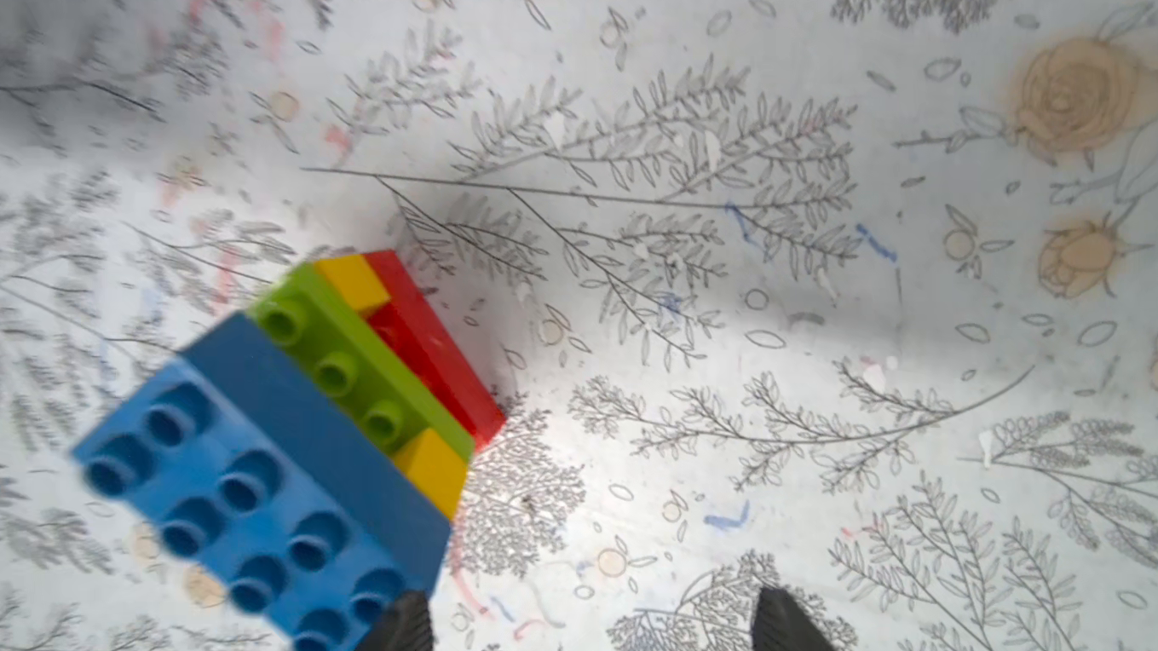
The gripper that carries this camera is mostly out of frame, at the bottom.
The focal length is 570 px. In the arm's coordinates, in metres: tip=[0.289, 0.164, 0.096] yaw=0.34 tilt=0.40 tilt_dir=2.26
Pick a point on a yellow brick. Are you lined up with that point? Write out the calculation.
Yellow brick: pixel (425, 459)
Going straight down, the gripper lands at: (633, 444)
Gap right in the picture ~ -0.045 m
Gap up in the picture ~ 0.010 m, after correcting for the viewing angle (in raw pixels, the point is below the landing spot)
Picture right, in the arm's axes = (cos(yaw), sin(yaw)) = (cos(0.34), sin(0.34)) = (0.943, 0.333)
Picture up, in the arm's axes = (-sin(yaw), cos(yaw)) = (-0.333, 0.943)
Move = gap right * picture right + gap up * picture up = -0.045 * (0.943, 0.333) + 0.010 * (-0.333, 0.943) = (-0.046, -0.006) m
New position = tip + move = (0.289, 0.164) + (-0.046, -0.006) = (0.243, 0.158) m
Length of the move = sqrt((-0.046)**2 + (-0.006)**2) = 0.046 m
Lined up (within 0.02 m)? 0.046 >= 0.02, so no
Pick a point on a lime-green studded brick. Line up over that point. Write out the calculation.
Lime-green studded brick: pixel (306, 318)
Going straight down, the gripper lands at: (633, 444)
Gap right in the picture ~ -0.072 m
Gap up in the picture ~ 0.041 m
Picture right, in the arm's axes = (cos(yaw), sin(yaw)) = (cos(0.34), sin(0.34)) = (0.943, 0.333)
Picture up, in the arm's axes = (-sin(yaw), cos(yaw)) = (-0.333, 0.943)
Move = gap right * picture right + gap up * picture up = -0.072 * (0.943, 0.333) + 0.041 * (-0.333, 0.943) = (-0.082, 0.015) m
New position = tip + move = (0.289, 0.164) + (-0.082, 0.015) = (0.207, 0.179) m
Length of the move = sqrt((-0.082)**2 + 0.015**2) = 0.083 m
Already lined up (within 0.02 m)? 0.083 >= 0.02, so no
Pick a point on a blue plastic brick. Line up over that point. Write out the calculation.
Blue plastic brick: pixel (233, 452)
Going straight down, the gripper lands at: (633, 444)
Gap right in the picture ~ -0.065 m
Gap up in the picture ~ 0.023 m
Picture right, in the arm's axes = (cos(yaw), sin(yaw)) = (cos(0.34), sin(0.34)) = (0.943, 0.333)
Picture up, in the arm's axes = (-sin(yaw), cos(yaw)) = (-0.333, 0.943)
Move = gap right * picture right + gap up * picture up = -0.065 * (0.943, 0.333) + 0.023 * (-0.333, 0.943) = (-0.069, 0.000) m
New position = tip + move = (0.289, 0.164) + (-0.069, 0.000) = (0.220, 0.164) m
Length of the move = sqrt((-0.069)**2 + 0.000**2) = 0.069 m
Already lined up (within 0.02 m)? 0.069 >= 0.02, so no
